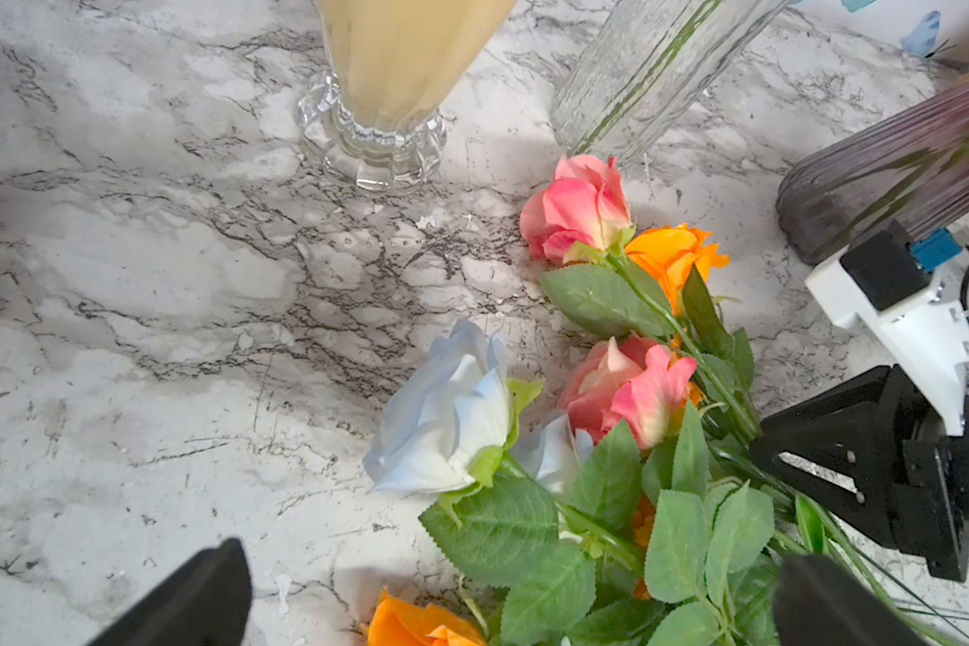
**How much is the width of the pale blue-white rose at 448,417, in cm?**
4.6 cm.

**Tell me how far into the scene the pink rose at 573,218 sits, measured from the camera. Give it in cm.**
30.8 cm.

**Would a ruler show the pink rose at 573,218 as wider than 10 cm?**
No.

